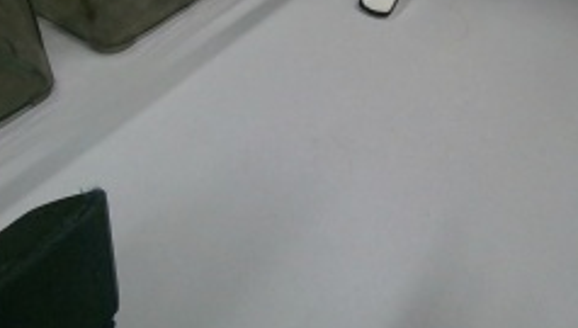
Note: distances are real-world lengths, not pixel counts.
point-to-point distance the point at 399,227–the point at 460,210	2.5 cm
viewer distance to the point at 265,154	19.6 cm
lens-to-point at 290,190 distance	18.5 cm
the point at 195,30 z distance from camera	24.2 cm
